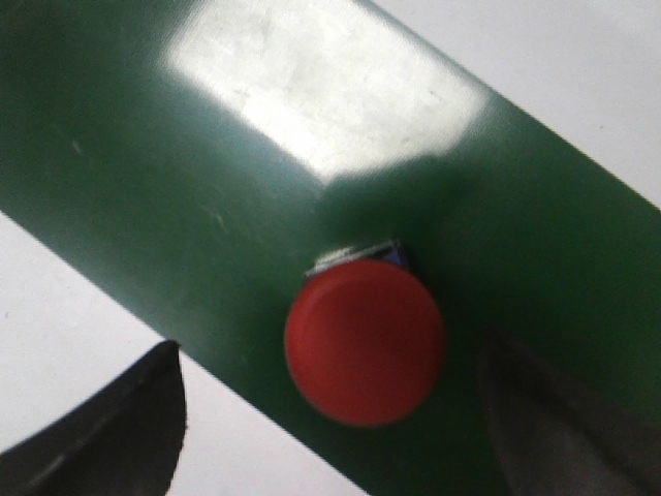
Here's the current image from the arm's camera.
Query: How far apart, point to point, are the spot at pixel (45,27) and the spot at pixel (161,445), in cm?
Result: It comes to 16.5 centimeters.
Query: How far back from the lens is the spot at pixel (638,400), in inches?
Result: That's 7.4 inches.
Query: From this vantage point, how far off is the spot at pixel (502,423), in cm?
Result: Close to 10.4 centimeters.
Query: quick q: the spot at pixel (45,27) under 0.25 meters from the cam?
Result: Yes
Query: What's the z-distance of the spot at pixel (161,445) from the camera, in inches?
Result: I'd estimate 3.9 inches.
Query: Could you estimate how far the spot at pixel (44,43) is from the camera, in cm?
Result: 18.9 centimeters from the camera.
